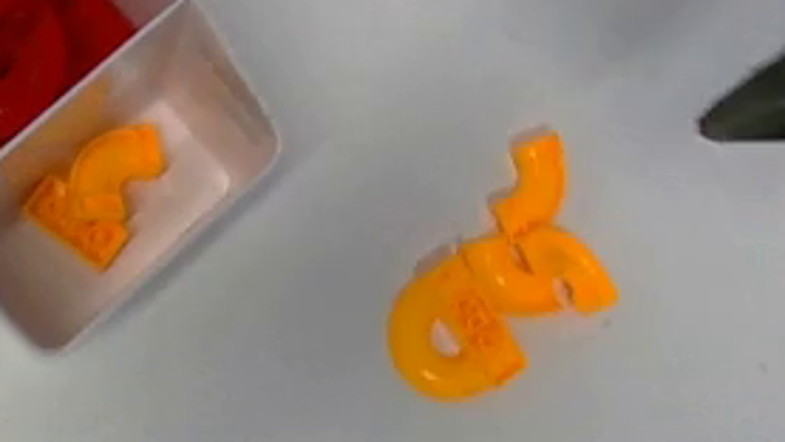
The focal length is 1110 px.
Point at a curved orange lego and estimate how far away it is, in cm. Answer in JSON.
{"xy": [537, 196], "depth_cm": 40.0}
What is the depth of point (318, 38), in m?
0.39
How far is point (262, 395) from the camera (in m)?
0.39
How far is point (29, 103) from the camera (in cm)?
31.5
